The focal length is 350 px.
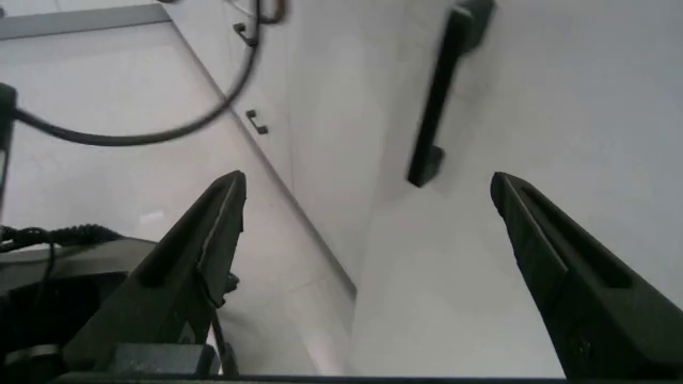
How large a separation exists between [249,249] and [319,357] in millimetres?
316

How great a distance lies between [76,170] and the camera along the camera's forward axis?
1031 mm

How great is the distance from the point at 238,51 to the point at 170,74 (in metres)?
0.790

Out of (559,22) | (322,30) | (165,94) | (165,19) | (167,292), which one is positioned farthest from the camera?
(165,19)

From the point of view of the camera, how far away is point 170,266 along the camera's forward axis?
84 mm

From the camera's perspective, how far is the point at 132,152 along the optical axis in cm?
110.5

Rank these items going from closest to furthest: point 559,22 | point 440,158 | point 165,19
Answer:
point 559,22 < point 440,158 < point 165,19

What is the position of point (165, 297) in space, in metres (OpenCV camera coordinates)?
(-0.038, 0.023, 0.075)

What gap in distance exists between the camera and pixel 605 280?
0.080 m

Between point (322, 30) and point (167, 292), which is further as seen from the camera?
point (322, 30)

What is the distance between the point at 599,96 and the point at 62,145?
140.1cm

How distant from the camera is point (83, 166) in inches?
40.95

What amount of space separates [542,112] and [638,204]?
0.079 meters

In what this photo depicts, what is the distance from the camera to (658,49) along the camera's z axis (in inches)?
6.94

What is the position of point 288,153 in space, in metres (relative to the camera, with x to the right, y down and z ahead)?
(-0.109, -0.076, 0.724)

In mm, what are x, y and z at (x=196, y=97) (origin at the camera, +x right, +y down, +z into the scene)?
(-557, -357, 1343)

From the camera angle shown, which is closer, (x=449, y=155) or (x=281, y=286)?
(x=449, y=155)

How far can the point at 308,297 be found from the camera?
778mm

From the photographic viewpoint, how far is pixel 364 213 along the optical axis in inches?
19.67

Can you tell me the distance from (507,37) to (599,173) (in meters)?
0.110

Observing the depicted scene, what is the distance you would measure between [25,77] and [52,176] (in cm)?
70.5

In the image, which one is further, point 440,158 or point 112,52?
point 112,52

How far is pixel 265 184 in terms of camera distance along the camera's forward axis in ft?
3.362
